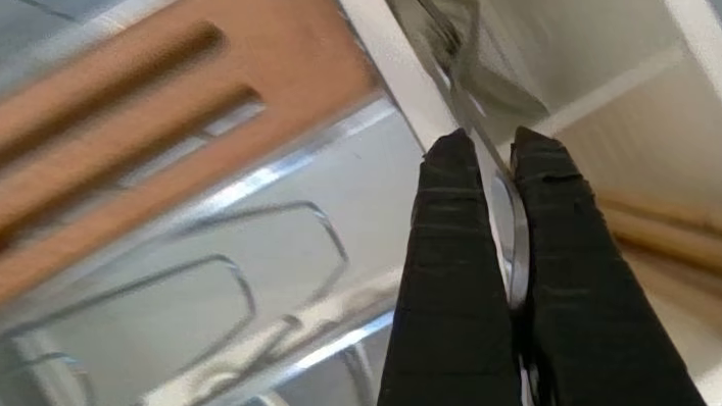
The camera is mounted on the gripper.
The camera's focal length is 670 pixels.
Find the distance between the slotted wooden bar at (45, 123) and the camera. Give it in mm. A rough figure will do. 181
The point at (431, 365) — depth in mm? A rough figure will do. 77
Looking at this photo, what's the depth of the point at (453, 369) in mm? A rough figure will do. 76
delta depth the point at (544, 184) vs the point at (483, 383) in mm? A rough figure will do. 39
